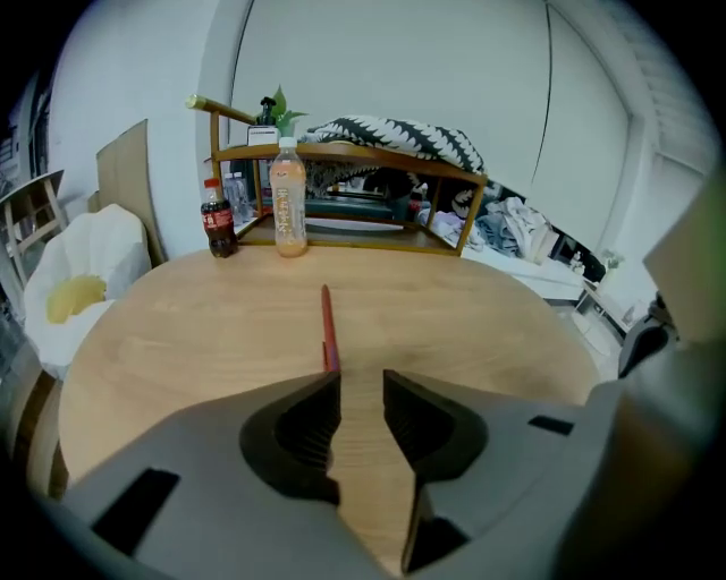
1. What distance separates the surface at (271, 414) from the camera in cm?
5.6 cm
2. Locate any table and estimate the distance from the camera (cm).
(487, 330), 22.8 cm
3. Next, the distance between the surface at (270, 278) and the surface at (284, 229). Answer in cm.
9.8 cm
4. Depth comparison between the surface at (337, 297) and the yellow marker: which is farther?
I can't spot any yellow marker.
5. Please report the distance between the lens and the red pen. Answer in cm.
19.4 cm
